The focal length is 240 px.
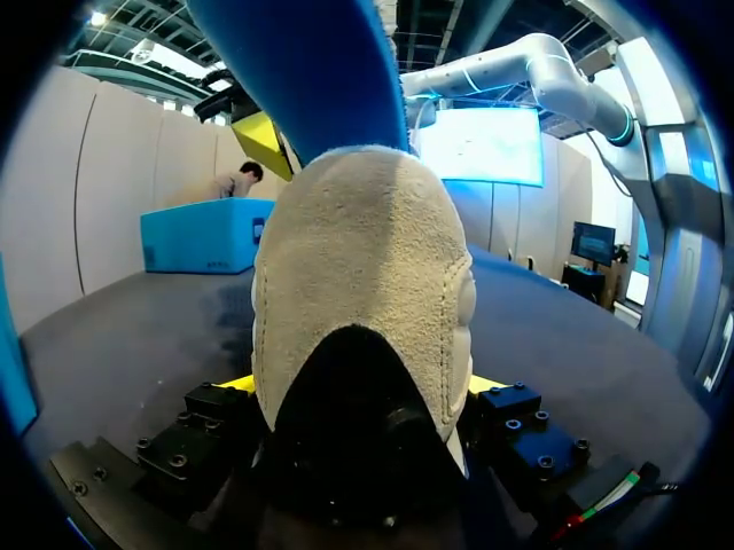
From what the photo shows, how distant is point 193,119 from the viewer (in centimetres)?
142.5

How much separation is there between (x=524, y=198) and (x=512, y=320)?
2.17 meters

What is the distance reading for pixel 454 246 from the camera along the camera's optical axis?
0.07 metres

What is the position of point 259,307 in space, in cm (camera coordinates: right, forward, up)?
(-3.4, 7.3, -0.9)

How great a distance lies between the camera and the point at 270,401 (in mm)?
69

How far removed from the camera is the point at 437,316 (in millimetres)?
70

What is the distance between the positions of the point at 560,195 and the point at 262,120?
106.60 inches

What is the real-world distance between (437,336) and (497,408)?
38 millimetres

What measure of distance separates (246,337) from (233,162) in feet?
8.61

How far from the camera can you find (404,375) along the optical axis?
6.5 cm

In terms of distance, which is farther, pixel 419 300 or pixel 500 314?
pixel 500 314

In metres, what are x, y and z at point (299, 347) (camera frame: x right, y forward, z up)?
(-0.019, 0.068, -0.020)

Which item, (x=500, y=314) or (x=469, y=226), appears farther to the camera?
(x=469, y=226)

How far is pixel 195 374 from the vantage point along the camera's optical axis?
0.453ft

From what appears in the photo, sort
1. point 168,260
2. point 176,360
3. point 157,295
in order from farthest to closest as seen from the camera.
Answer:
1. point 168,260
2. point 157,295
3. point 176,360

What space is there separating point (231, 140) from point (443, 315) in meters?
2.81

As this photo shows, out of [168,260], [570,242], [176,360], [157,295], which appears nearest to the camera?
[176,360]

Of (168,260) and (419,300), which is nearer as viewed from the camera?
(419,300)

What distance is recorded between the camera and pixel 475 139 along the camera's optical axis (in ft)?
5.06

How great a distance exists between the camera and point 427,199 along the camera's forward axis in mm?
72

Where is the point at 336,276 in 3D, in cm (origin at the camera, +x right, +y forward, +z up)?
(-0.8, 6.9, 0.1)

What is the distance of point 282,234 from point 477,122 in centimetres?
210.6

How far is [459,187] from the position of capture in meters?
1.99
